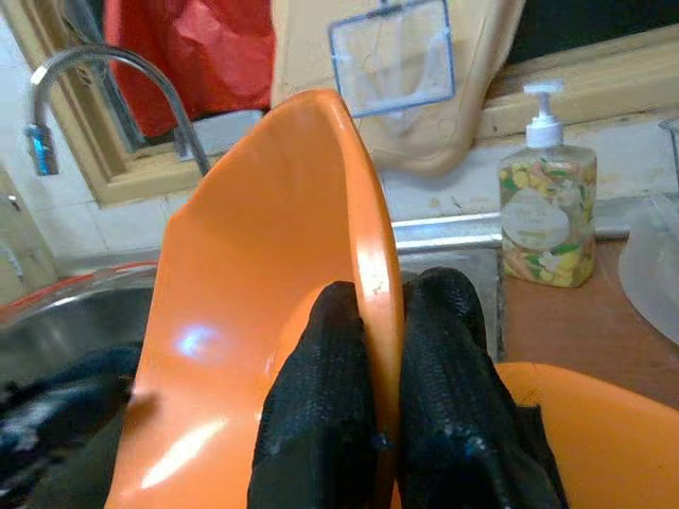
**Question:** Looking at this photo, what's the depth of the surface at (404, 369)?
1) 66 mm
2) 34 mm
3) 18 mm
**Answer:** 1

**Question:** Estimate the distance from the camera to the surface at (326, 320).
1) 150 mm
2) 74 mm
**Answer:** 2

**Question:** Depth of the surface at (555, 76) from the viewer?
1) 1385 mm
2) 813 mm
3) 478 mm
**Answer:** 3

**Question:** Who is nearer to the camera, the surface at (292, 205) or the surface at (627, 47)?
1) the surface at (292, 205)
2) the surface at (627, 47)
**Answer:** 1

**Question:** Need depth of the surface at (660, 179) from the camera.
1) 849 mm
2) 444 mm
3) 121 mm
4) 232 mm
**Answer:** 2

**Question:** Looking at this photo, what's the depth of the surface at (592, 395)?
1) 69 mm
2) 124 mm
3) 221 mm
**Answer:** 3

**Question:** Can you measure the surface at (660, 179) to the surface at (555, 76)?
1) 81 mm
2) 156 mm
**Answer:** 2

